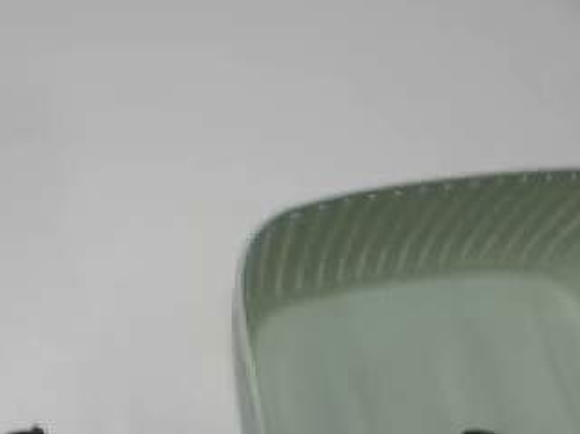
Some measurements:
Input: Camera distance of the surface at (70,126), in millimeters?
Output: 420 mm
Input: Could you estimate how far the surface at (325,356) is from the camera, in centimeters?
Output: 39.7 cm
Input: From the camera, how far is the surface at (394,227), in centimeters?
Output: 39.5 cm
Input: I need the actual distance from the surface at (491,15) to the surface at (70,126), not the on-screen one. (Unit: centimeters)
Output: 23.1 cm
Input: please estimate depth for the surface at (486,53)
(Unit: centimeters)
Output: 48.3 cm
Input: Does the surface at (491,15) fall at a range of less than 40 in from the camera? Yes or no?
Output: Yes
